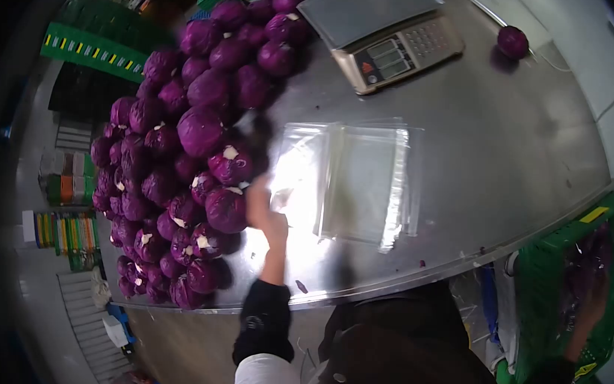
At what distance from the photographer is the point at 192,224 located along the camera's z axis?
0.69 metres

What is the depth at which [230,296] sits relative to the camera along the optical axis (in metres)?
0.70

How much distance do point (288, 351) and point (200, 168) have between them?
0.58m

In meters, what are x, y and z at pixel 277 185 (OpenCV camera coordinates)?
(-0.079, -0.019, 0.615)

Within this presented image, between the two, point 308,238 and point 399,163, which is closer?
point 399,163

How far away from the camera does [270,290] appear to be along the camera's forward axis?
14.85 inches

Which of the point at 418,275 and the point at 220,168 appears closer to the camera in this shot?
the point at 418,275

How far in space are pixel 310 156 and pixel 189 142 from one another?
0.31 meters

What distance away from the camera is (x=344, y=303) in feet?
1.61

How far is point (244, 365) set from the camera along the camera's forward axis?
267mm

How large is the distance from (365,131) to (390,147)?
0.226ft

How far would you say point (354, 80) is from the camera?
1.682ft

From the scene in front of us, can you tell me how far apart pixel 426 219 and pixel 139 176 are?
0.86 m

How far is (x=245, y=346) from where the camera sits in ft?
1.08

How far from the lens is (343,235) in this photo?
527mm

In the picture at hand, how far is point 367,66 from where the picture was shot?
491 millimetres

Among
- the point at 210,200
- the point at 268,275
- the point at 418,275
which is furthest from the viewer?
the point at 210,200

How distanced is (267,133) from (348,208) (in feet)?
1.21

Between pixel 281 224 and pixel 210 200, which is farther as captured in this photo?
pixel 210 200

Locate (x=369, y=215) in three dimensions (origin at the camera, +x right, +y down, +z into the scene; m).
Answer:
(0.142, 0.052, 0.505)

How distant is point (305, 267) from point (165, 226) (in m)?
0.53

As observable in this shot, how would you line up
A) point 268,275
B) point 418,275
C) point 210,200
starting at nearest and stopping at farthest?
1. point 268,275
2. point 418,275
3. point 210,200

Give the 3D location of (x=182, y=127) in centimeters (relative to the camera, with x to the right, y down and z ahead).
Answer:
(-30.5, -15.9, 48.4)
